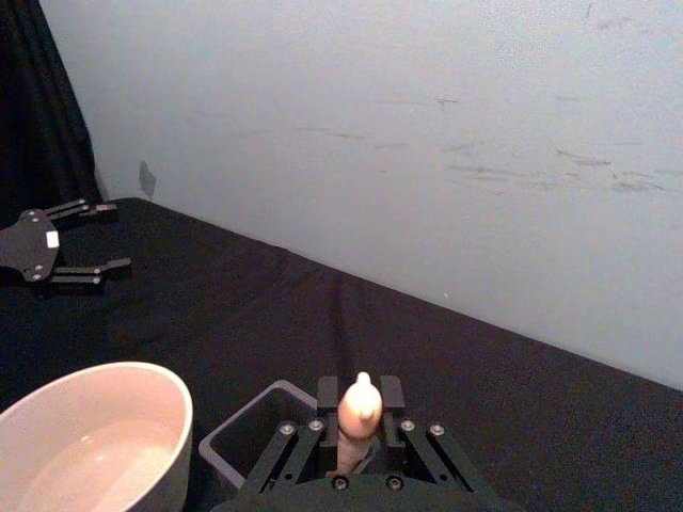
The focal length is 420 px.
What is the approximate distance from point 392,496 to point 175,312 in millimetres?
436

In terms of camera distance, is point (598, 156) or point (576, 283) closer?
point (598, 156)

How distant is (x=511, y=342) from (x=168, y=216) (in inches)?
23.91

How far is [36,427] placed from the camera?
28.1cm

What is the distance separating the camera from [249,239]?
2.119 feet

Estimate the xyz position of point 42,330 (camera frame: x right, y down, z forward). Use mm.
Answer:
(-331, 82, 463)

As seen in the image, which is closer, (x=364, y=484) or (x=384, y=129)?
(x=364, y=484)

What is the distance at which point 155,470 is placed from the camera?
29.6 cm

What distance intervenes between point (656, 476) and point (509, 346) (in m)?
0.14

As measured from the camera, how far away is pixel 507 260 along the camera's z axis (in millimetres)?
409

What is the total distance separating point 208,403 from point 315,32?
0.38 meters

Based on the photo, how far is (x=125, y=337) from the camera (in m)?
0.45

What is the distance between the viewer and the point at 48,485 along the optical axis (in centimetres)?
28.0

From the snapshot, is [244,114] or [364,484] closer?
[364,484]

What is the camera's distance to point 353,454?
150 millimetres

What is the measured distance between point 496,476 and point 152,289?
1.428 ft

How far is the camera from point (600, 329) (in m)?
0.38

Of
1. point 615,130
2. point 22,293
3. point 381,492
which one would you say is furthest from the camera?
point 22,293

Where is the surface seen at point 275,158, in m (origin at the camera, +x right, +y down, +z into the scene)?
(-0.084, -0.130, 0.557)

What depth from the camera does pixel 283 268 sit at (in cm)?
56.1

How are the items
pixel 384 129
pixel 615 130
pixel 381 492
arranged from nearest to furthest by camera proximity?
pixel 381 492 < pixel 615 130 < pixel 384 129

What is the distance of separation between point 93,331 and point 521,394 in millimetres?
438

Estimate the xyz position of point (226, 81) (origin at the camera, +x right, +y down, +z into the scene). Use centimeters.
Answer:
(-14.9, -23.2, 55.6)
